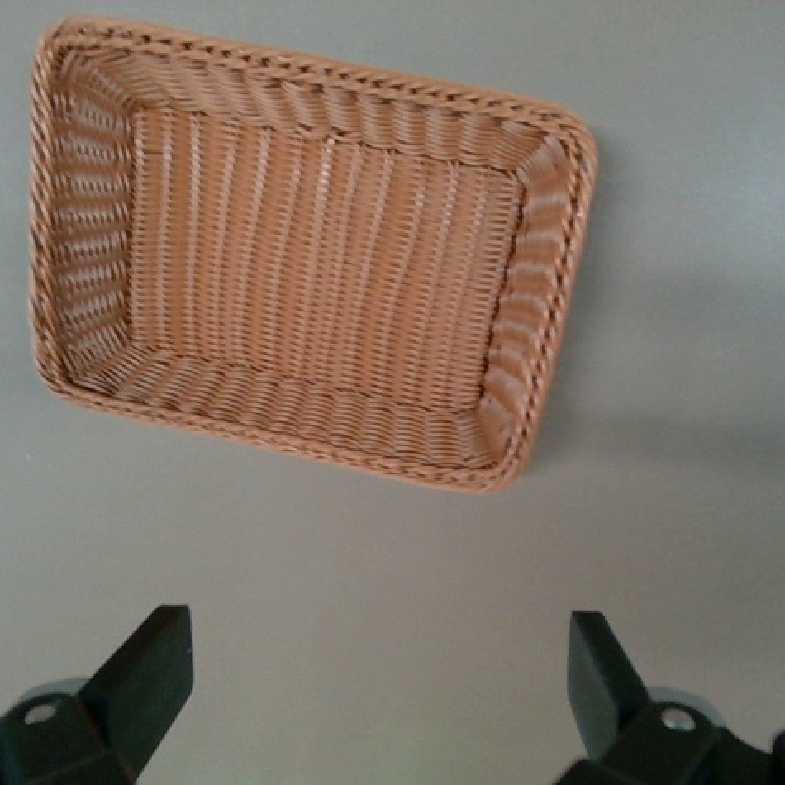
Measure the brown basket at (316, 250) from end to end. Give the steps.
Real span ~ 34.6 cm
Edge pixels: (31, 205), (568, 308)
Span in the image = sqrt((568 - 31)**2 + (308 - 205)**2) = 547 px
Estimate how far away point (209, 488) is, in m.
0.524
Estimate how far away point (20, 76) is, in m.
0.447
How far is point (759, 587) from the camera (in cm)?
50.3
